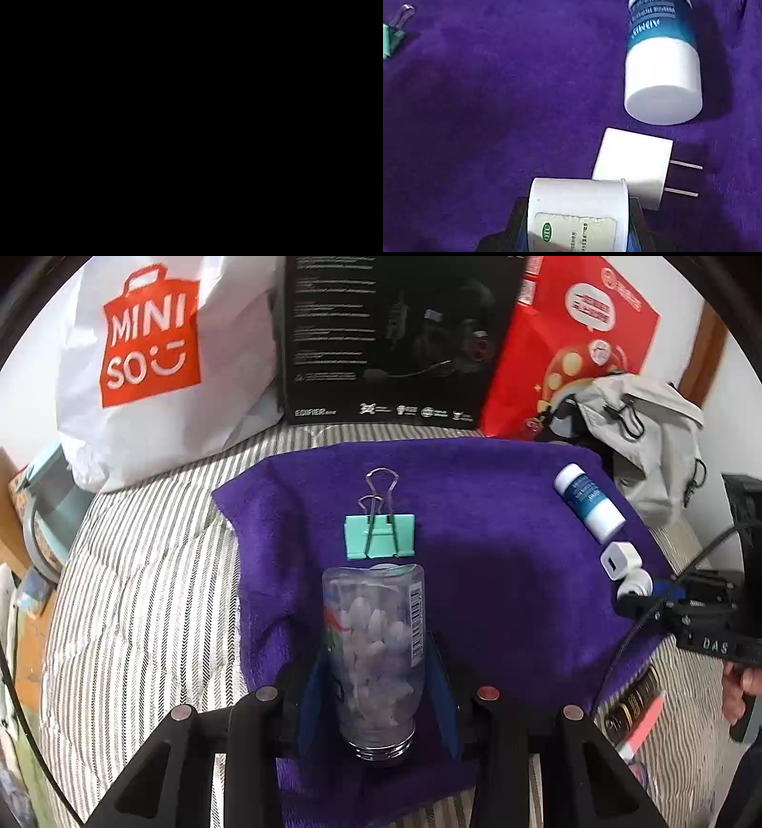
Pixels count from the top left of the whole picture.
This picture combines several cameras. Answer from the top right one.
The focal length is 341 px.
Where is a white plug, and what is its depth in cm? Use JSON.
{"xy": [635, 168], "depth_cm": 13.1}
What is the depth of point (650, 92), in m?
0.14
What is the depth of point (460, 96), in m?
0.19
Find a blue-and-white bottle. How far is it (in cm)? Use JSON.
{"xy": [662, 51], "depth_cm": 14.4}
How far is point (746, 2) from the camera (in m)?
0.17
